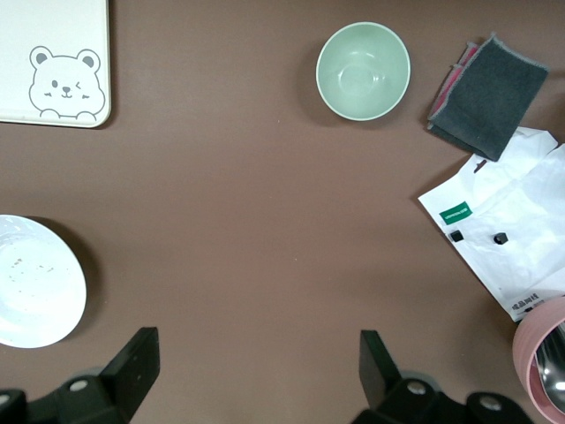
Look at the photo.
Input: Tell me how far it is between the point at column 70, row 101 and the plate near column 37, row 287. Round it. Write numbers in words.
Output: twelve inches
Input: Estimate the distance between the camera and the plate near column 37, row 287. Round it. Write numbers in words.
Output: twenty-three inches
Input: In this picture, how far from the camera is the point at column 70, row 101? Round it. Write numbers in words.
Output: twenty inches
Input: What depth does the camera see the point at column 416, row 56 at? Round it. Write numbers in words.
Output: nineteen inches
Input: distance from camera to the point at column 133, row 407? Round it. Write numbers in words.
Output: five inches
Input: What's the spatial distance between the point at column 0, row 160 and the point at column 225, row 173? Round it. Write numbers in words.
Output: fourteen inches
